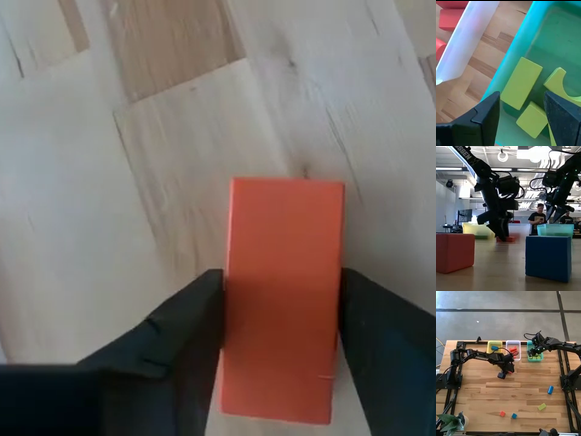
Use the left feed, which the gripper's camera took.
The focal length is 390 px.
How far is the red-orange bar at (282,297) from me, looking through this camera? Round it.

0.10 m

